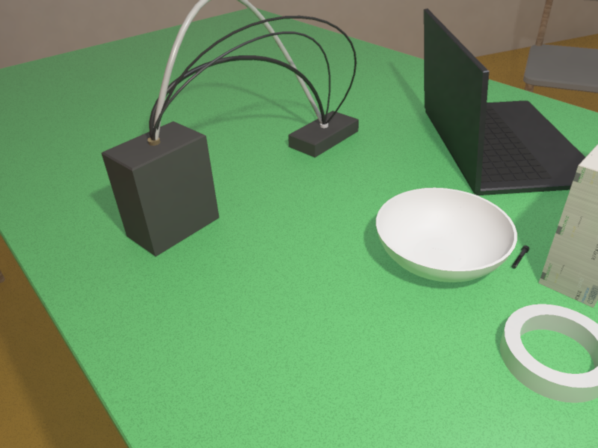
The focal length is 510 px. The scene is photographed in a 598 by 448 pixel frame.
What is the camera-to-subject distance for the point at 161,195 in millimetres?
644

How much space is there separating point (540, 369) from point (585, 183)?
0.634 ft

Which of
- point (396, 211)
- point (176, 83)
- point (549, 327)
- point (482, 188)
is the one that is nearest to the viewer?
point (549, 327)

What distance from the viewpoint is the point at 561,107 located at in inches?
39.31

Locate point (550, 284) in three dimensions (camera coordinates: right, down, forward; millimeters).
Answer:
(297, 72, 604)

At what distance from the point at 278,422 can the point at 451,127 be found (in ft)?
1.84

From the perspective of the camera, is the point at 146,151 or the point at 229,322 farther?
the point at 146,151

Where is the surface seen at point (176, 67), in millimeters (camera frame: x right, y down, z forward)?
(-300, -384, 1252)

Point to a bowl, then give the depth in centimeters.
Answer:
[445,234], 68.9 centimeters

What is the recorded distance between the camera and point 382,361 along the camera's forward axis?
0.53 m

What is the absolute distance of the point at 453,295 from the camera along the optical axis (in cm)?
60.5

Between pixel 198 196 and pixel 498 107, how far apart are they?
61.9 centimetres

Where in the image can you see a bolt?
(520,256)

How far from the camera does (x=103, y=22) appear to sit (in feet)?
8.11

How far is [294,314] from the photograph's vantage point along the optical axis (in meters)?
0.59

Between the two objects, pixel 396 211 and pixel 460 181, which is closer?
pixel 396 211

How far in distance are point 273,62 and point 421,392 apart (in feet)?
1.59

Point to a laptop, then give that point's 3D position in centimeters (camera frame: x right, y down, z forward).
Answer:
(510,125), at (38.0, -17.8, 92.0)

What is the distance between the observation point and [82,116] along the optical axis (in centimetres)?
104.6

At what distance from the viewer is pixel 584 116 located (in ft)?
3.15
